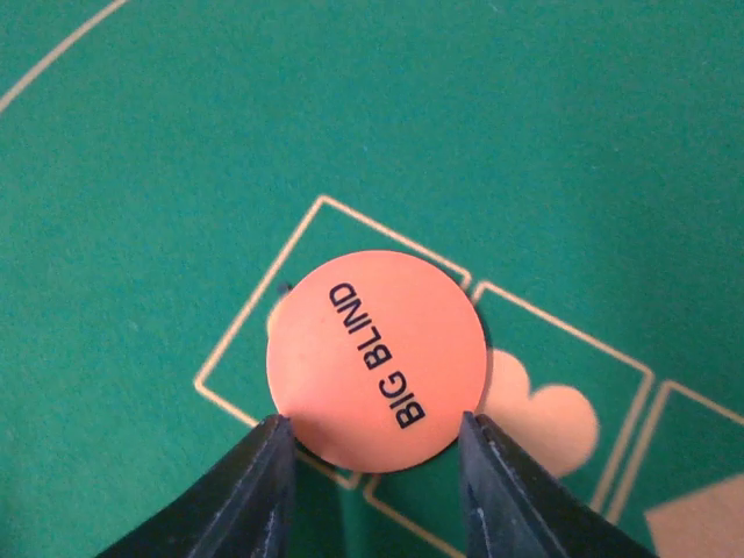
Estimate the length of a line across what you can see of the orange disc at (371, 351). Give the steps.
Real size ≈ 4.8 cm
Opposite edges: (316, 269), (438, 452)
Apparent size = √((438 − 316)² + (452 − 269)²) = 220 px
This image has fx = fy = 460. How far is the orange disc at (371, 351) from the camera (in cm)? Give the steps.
Distance from the camera = focal length × real size ÷ apparent size = 460 × 4.8 ÷ 220 = 10.0 cm
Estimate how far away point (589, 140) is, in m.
0.117
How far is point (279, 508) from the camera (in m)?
0.088
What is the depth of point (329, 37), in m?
0.130
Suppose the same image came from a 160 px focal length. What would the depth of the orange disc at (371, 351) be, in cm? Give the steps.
Distance from the camera = focal length × real size ÷ apparent size = 160 × 4.8 ÷ 220 = 3.5 cm
